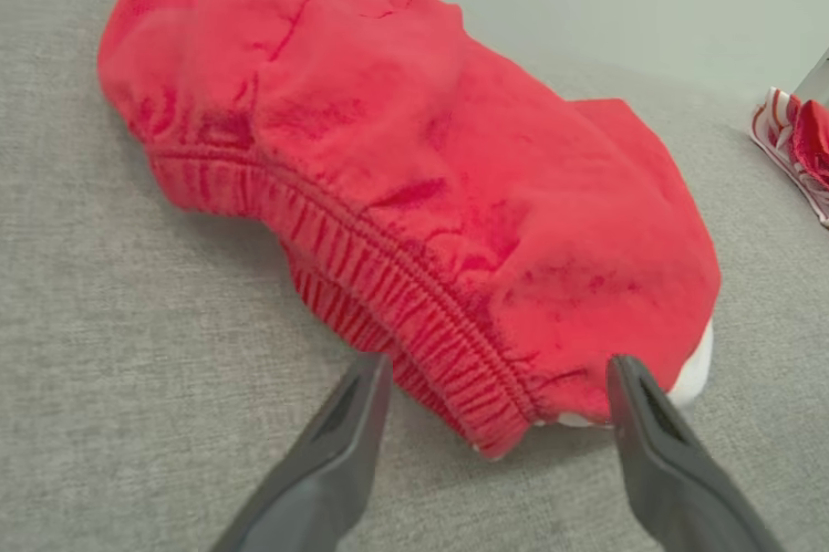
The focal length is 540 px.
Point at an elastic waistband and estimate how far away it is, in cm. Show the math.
Location: (392, 283)
Opposite edges: (194, 148), (531, 423)
Apparent size = √((531 − 194)² + (423 − 148)²) = 435 px
Actual size ≈ 10.4 cm
Depth = focal length × actual size ÷ apparent size = 540 × 10.4 ÷ 435 = 12.9 cm
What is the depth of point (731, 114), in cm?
46.6
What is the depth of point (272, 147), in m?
0.119
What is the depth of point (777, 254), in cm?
29.5
